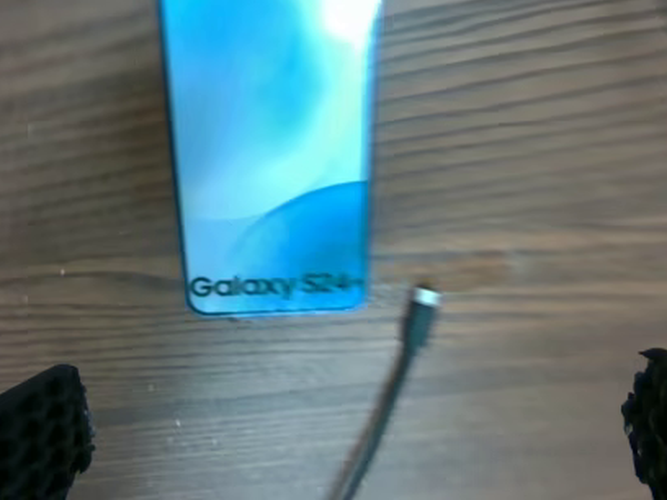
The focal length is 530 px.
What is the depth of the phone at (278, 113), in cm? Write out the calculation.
Physical size ≈ 7.5 cm
Edges: (169, 113), (371, 113)
Size in the image = 371 − 169 = 202 px
Distance = focal length × physical size ÷ size in the image = 530 × 7.5 ÷ 202 = 19.7 cm
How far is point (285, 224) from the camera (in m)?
0.21
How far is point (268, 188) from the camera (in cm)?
20.5
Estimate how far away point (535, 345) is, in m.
0.25
